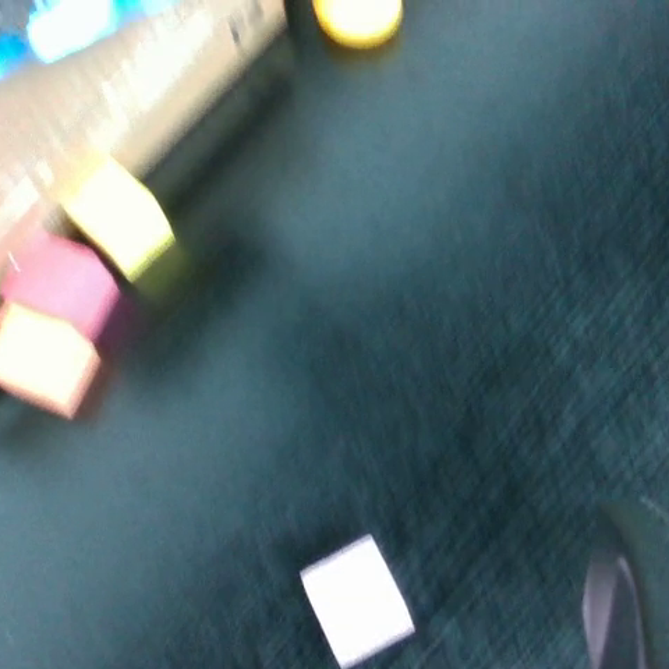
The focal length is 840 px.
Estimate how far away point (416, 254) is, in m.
0.45
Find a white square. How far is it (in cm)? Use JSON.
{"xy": [356, 600], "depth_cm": 38.5}
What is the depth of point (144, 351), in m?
0.44
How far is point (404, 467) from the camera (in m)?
0.41
